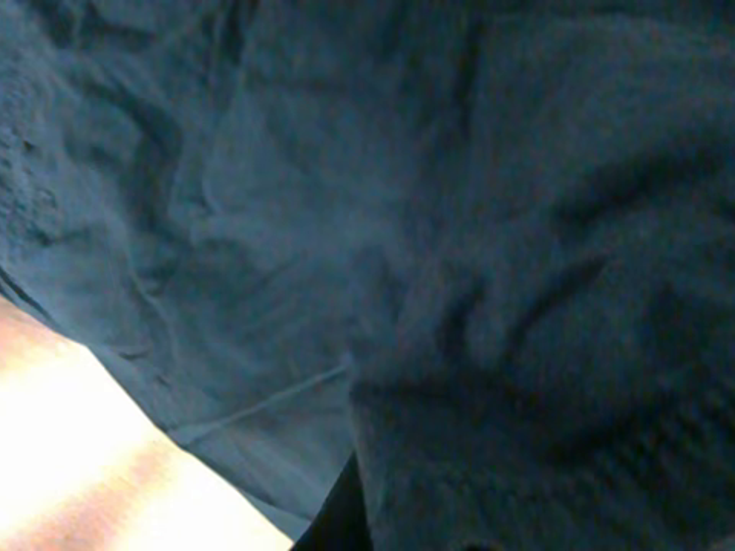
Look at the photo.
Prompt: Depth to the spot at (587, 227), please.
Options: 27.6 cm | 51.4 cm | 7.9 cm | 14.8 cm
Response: 14.8 cm

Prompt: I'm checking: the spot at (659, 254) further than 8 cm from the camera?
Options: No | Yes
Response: Yes

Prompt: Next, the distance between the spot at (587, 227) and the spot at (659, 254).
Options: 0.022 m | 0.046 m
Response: 0.022 m

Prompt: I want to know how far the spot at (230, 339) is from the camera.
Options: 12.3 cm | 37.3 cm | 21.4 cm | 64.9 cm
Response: 21.4 cm

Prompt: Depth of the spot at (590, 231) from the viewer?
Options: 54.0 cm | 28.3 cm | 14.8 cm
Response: 14.8 cm

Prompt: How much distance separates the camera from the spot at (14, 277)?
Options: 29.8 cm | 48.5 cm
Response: 29.8 cm

